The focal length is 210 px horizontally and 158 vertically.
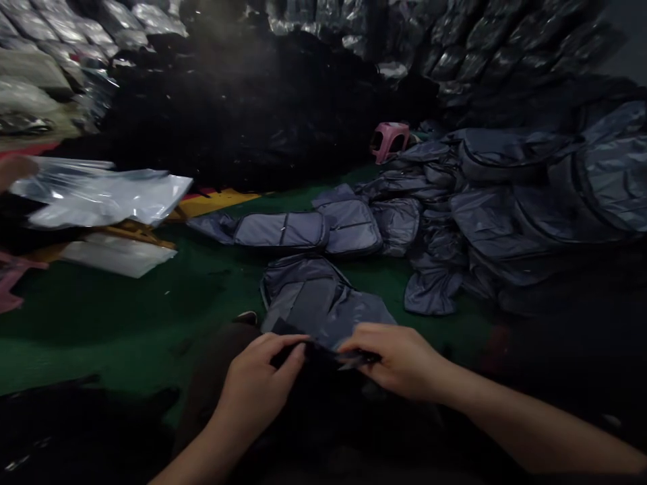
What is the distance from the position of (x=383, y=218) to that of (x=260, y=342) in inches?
45.86

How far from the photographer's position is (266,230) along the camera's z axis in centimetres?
117.4

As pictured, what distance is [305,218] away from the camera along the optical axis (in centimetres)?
121.7

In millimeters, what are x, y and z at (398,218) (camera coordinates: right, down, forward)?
(430, -181, 1203)

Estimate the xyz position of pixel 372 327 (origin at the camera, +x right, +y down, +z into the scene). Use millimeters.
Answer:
(58, 132, 243)

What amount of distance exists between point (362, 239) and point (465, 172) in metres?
0.696

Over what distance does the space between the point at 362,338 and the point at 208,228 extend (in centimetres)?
122.8

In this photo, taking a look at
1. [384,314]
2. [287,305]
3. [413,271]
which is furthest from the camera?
[413,271]

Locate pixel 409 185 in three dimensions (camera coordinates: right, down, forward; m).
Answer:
(0.517, -0.454, 1.253)

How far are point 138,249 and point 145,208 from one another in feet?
1.142

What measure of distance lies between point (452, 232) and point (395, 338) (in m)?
1.142

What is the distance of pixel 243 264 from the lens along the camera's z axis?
1.104m

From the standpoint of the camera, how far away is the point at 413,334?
9.23 inches

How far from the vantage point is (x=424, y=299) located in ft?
3.358

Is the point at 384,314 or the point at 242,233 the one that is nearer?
the point at 384,314

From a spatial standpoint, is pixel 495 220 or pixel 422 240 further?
pixel 422 240

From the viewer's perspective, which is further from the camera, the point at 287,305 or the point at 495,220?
the point at 495,220

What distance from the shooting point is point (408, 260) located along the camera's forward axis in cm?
116.8

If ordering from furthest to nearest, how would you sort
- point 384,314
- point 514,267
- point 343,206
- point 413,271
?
point 343,206, point 413,271, point 514,267, point 384,314

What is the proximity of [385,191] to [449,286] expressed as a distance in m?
0.929

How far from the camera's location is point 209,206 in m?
1.588

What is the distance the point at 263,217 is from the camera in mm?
1259

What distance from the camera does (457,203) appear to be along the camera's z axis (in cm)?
103.0
